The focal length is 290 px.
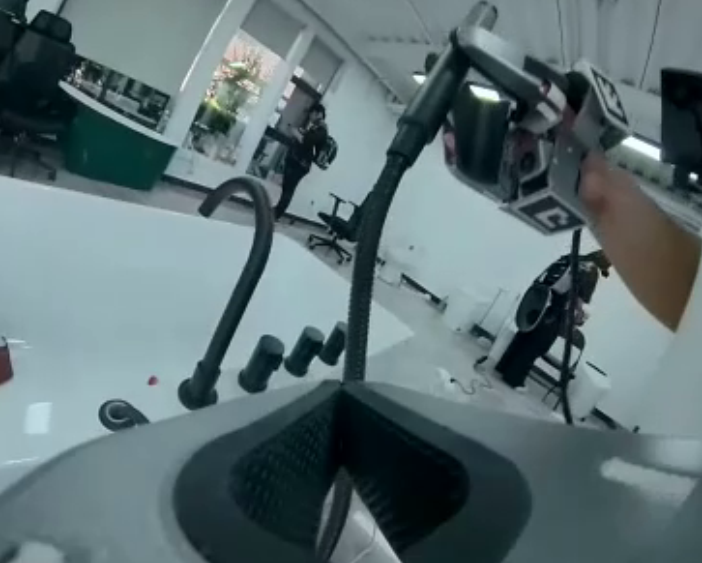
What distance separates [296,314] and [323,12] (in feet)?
12.284

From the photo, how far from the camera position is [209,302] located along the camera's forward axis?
105.7cm

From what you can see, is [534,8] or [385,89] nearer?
[534,8]

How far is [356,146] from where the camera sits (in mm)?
4541

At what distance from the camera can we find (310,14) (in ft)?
9.072

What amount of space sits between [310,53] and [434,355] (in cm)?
396.7

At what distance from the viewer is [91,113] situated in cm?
153.6

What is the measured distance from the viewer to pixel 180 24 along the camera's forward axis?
204.4cm

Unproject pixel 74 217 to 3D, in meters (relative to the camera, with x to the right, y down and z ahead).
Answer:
(-0.773, -0.156, 0.607)

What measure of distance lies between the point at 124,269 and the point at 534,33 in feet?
10.597

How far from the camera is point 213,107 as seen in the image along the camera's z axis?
2835mm

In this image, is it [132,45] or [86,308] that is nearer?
[86,308]

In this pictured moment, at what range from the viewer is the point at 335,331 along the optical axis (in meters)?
0.569

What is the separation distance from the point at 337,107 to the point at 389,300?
295.6 centimetres

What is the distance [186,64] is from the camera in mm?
2363

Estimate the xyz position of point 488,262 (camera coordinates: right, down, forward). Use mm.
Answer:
(1890, -235, 3843)

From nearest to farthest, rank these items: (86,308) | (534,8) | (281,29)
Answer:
(86,308) < (534,8) < (281,29)
